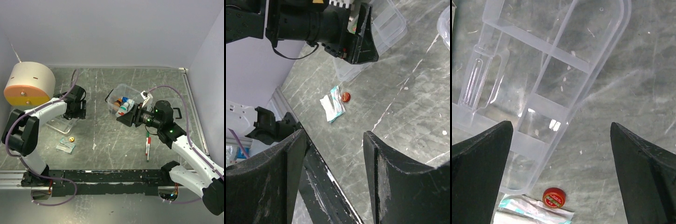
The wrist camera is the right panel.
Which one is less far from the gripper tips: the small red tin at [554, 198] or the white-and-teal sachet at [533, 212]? The small red tin.
